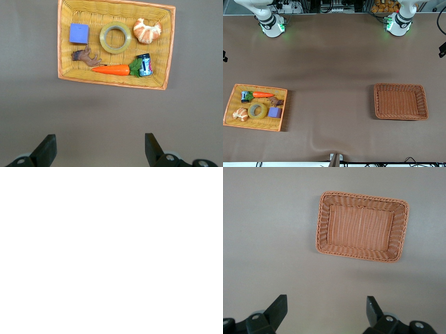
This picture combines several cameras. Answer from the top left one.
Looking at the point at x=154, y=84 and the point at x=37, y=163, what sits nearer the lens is the point at x=37, y=163.
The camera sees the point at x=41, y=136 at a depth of 25 in.
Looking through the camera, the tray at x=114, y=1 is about 19 in away.
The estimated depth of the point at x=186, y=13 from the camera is 22 in.
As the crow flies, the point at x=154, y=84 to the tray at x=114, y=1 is 13 in.
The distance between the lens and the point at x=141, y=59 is 21 in.
